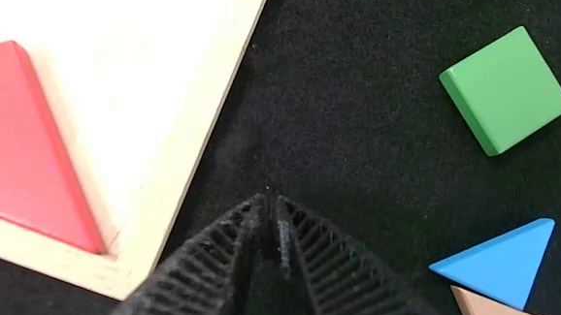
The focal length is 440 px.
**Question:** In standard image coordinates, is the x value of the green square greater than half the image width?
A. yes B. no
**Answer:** A

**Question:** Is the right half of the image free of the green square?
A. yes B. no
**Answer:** B

